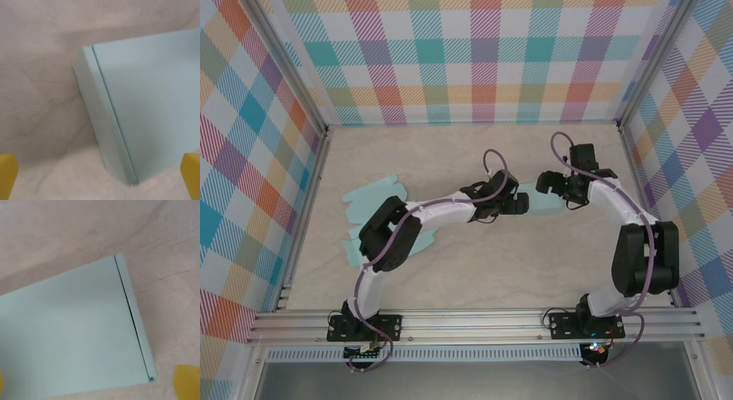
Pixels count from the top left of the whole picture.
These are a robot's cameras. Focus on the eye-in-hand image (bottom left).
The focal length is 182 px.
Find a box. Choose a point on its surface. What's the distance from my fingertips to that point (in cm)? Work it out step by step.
Where the fingertips would meet: pixel (86, 375), depth: about 9.3 cm
Box: pixel (63, 334), depth: about 15.5 cm
Ahead = object depth - fingertip depth = 15.5 - 9.3 = 6.2 cm
Right of the fingertips: about -1.9 cm
Down from the fingertips: about -1.2 cm
Straight-line distance = sqrt(ahead^2 + right^2 + down^2) = sqrt(6.2^2 + (-1.9)^2 + (-1.2)^2) = 6.6 cm
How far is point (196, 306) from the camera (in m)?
0.162
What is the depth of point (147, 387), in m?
0.174
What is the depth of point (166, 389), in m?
0.169
